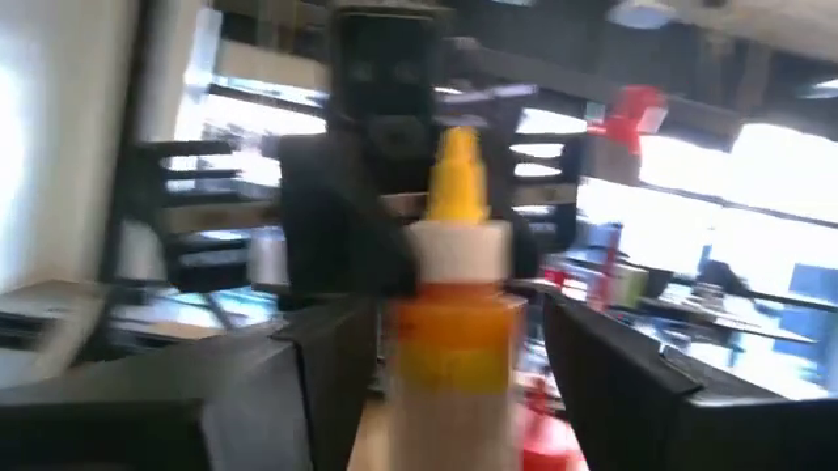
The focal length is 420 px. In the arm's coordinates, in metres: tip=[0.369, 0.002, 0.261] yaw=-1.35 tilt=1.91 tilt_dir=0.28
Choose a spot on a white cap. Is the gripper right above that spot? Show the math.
White cap: at (461, 249)
Going straight down, the gripper lands at: (468, 306)
Offset right in the image ≈ -0.005 m
Offset up in the image ≈ -0.007 m (measured in the arm's xy plane; from this camera angle, the point appears above the landing spot)
Image right, in the arm's axes = (cos(yaw), sin(yaw)) = (cos(-1.35), sin(-1.35)) = (0.219, -0.976)
Image up, in the arm's axes = (-sin(yaw), cos(yaw)) = (0.976, 0.219)
Move = offset right * image right + offset up * image up = -0.005 * (0.219, -0.976) + (-0.007) * (0.976, 0.219) = (-0.008, 0.003) m
New position = tip + move = (0.369, 0.002) + (-0.008, 0.003) = (0.361, 0.005) m
Length of the move = sqrt((-0.008)^2 + 0.003^2) = 0.009 m
Lined up (within 0.02 m)? 0.009 < 0.02, so yes
